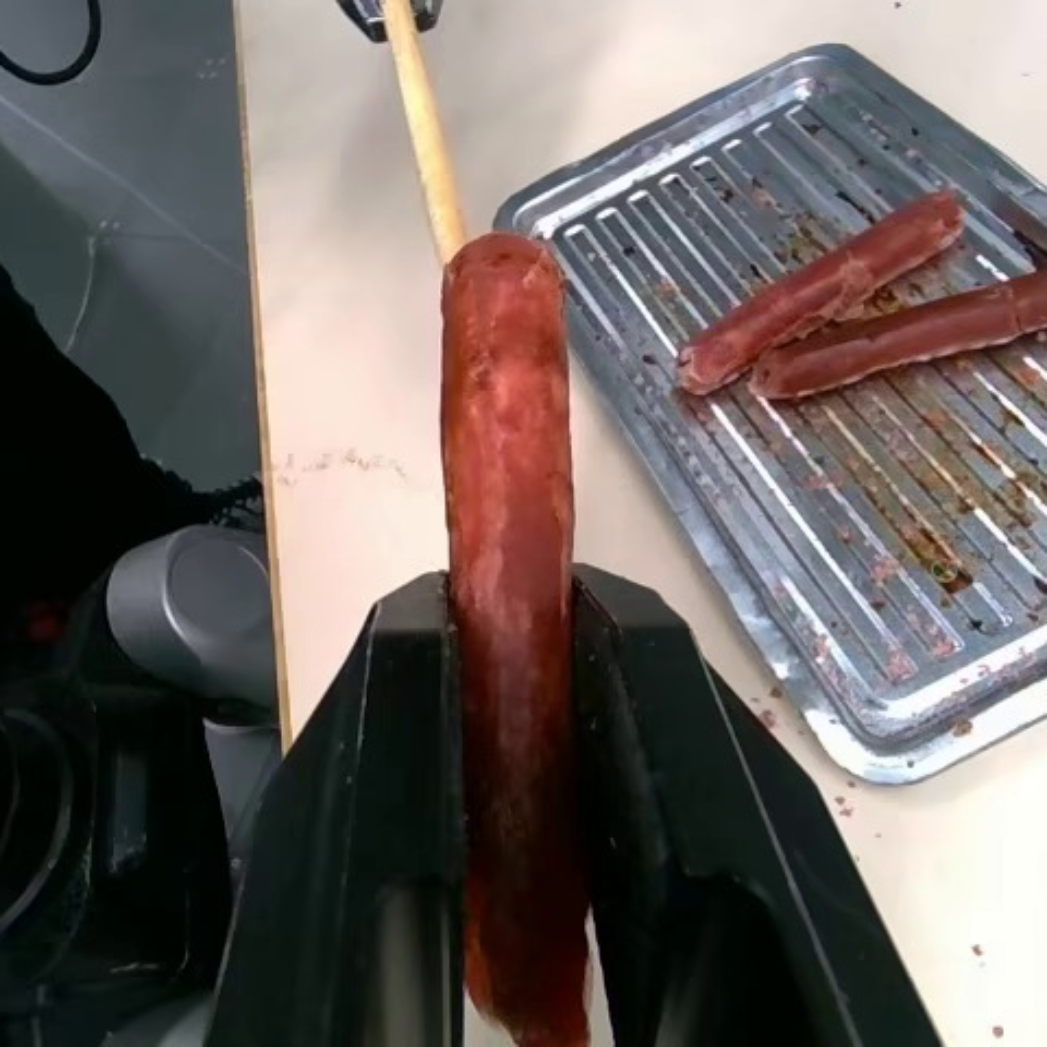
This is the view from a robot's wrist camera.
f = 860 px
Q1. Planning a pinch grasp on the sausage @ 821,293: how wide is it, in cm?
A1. 1.7

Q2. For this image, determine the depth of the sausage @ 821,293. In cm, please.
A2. 23.6

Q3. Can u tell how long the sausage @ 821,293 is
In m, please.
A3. 0.090

